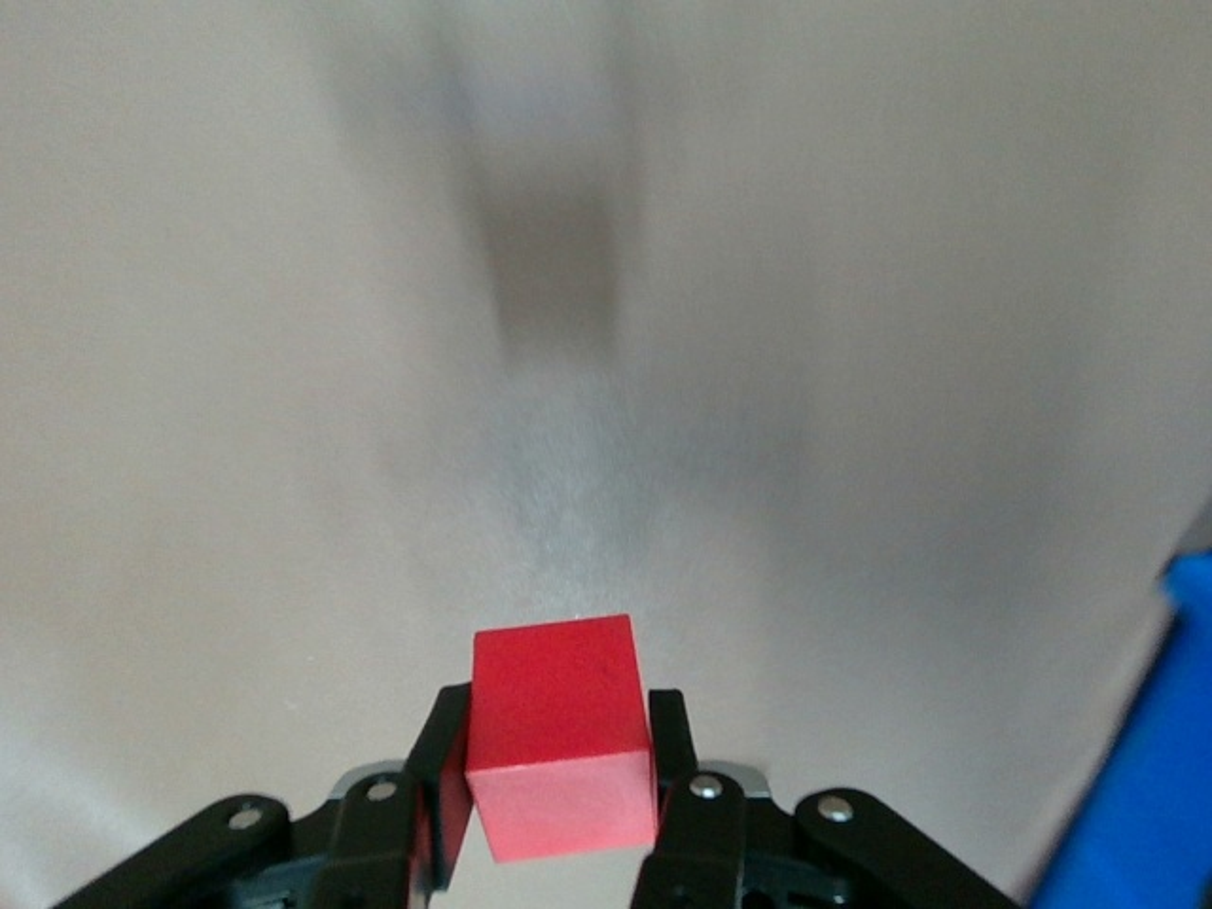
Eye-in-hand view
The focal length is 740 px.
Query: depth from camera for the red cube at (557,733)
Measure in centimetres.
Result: 13.9cm.
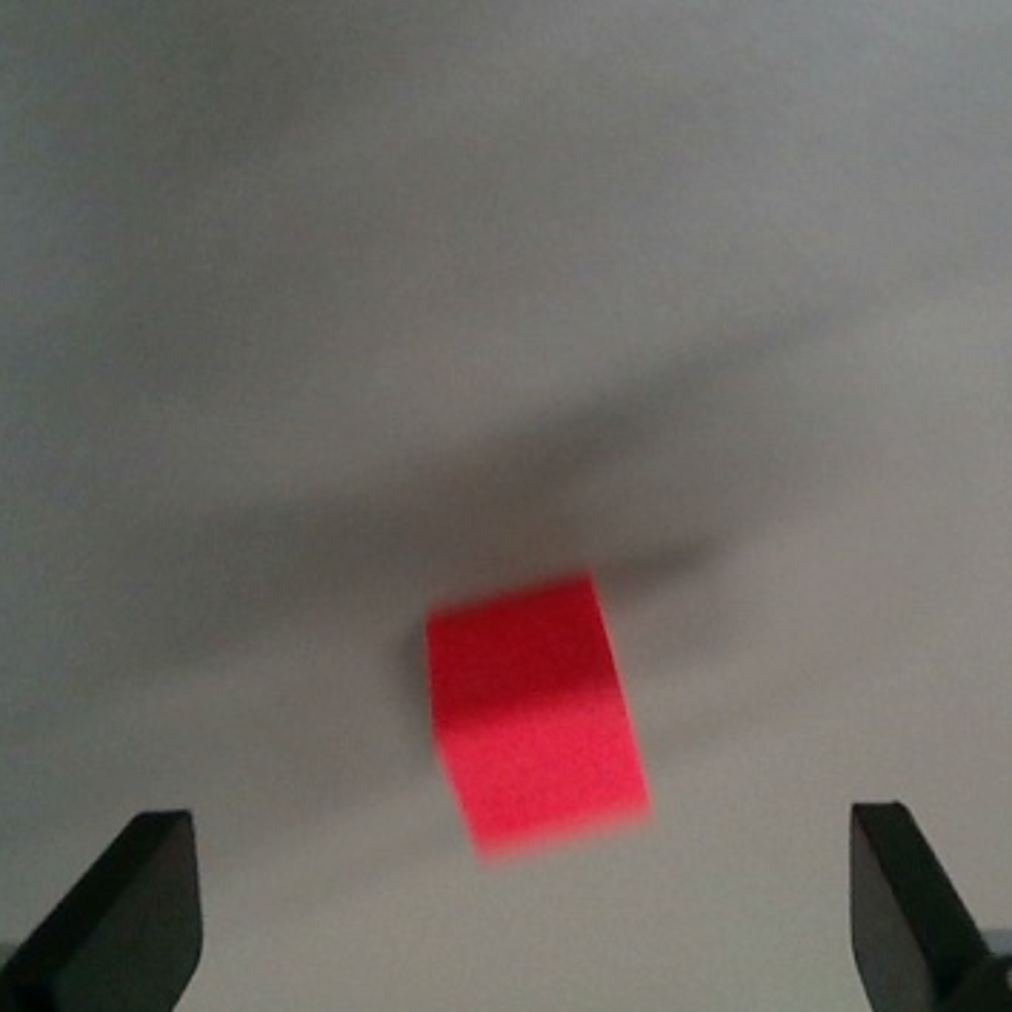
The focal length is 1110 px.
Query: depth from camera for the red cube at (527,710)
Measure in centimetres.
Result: 20.4cm.
